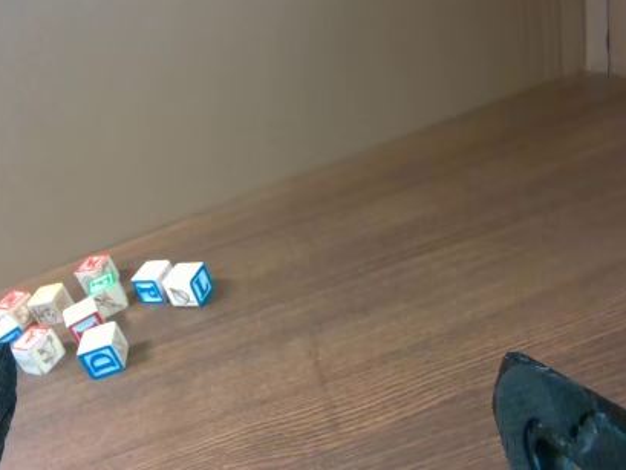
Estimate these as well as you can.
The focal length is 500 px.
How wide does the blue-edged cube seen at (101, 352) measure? 3.8 cm.
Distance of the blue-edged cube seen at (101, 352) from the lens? 40.2 cm.
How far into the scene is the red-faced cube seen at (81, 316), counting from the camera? 45.0 cm.
